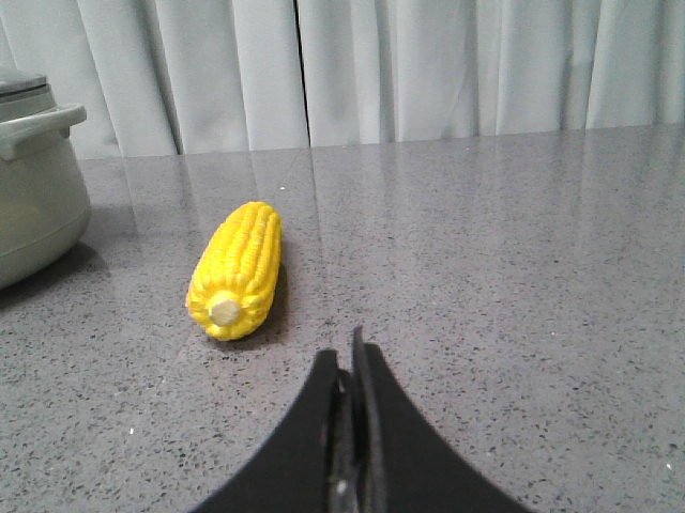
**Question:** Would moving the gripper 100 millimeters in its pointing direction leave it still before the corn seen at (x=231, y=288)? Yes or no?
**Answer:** Yes.

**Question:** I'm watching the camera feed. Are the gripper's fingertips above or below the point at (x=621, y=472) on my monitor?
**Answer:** Above.

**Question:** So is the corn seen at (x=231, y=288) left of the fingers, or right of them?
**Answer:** left

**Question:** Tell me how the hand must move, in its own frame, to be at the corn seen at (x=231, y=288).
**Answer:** 62 millimeters left, then 51 millimeters down, then 160 millimeters forward.

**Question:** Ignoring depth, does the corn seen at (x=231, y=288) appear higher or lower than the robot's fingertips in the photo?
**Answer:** Higher.

